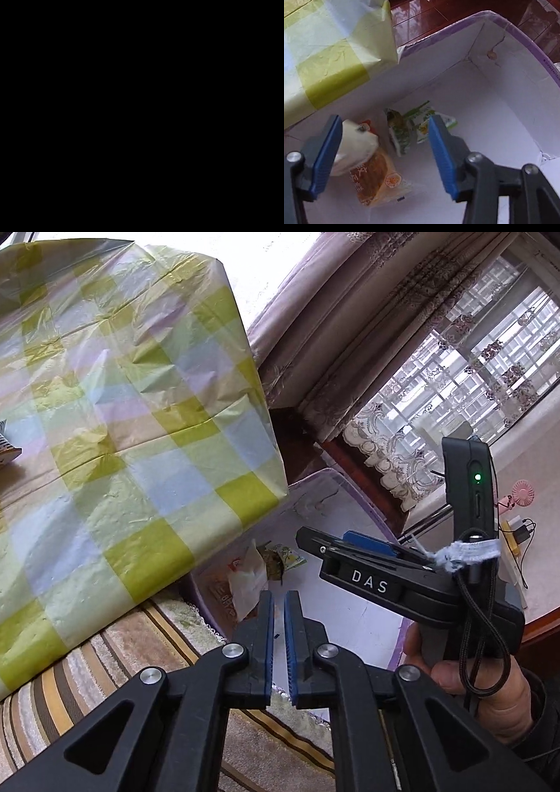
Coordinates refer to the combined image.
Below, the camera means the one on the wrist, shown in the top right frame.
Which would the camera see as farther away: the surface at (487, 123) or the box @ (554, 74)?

The surface at (487, 123)

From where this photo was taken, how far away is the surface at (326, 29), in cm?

Around 16.7 centimeters

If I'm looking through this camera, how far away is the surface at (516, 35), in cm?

Around 22.5 centimeters

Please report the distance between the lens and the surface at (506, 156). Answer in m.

Around 0.291 meters

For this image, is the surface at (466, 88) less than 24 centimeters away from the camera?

No

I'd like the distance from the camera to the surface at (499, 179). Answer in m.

Around 0.076 meters

